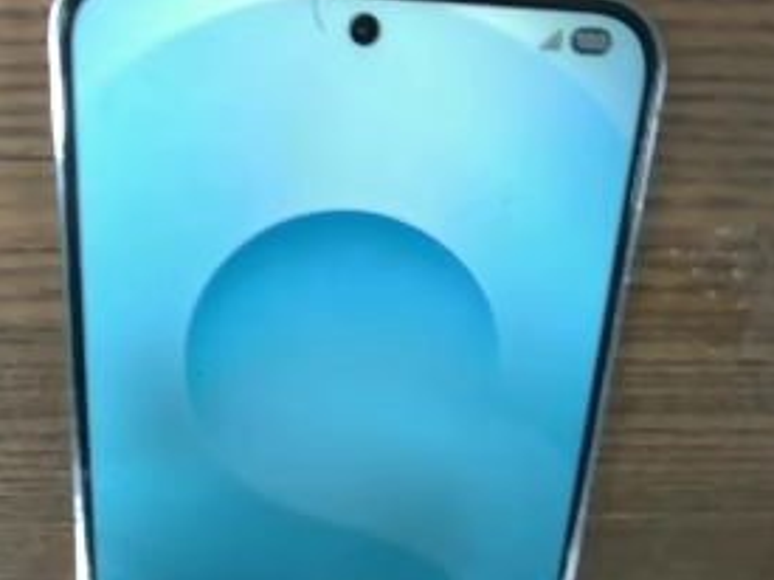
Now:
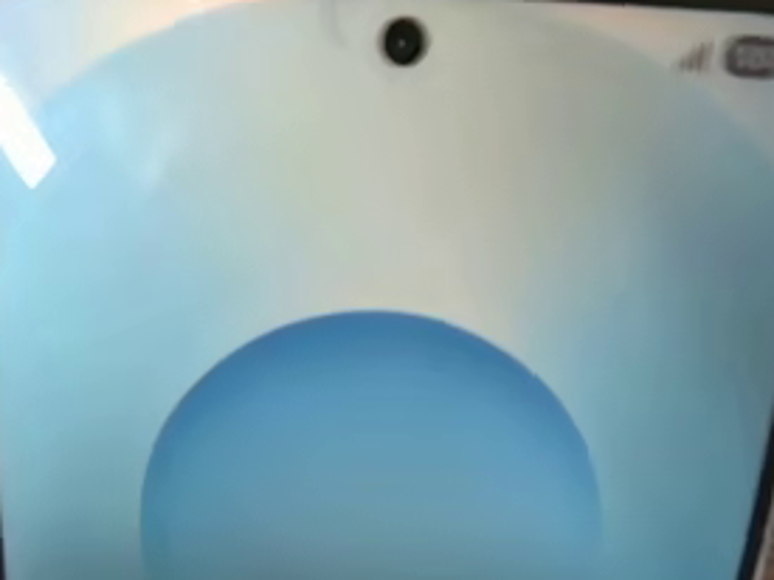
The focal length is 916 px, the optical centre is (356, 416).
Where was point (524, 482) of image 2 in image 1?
[425, 329]
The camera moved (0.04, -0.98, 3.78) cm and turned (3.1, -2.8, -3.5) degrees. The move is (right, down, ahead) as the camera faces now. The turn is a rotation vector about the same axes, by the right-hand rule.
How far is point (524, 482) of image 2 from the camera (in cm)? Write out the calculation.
Same point in image 1: (425, 329)
Lens distortion: small
Corrected for the turn = (425, 329) rotated by (-3.1, 2.8, 3.5) degrees = (474, 384)
Shift in y = 384 − 482 = -98 px
Pixels from centre = 384 − 416 = -32 px
Depth = (focal length × move down − pixels from centre × move ahead) / shift = (916 × (-0.98) − (-32) × 3.78) / (-98) = (-897.68 − (-120.96)) / (-98) = -776.72 / (-98) = 7.9 cm
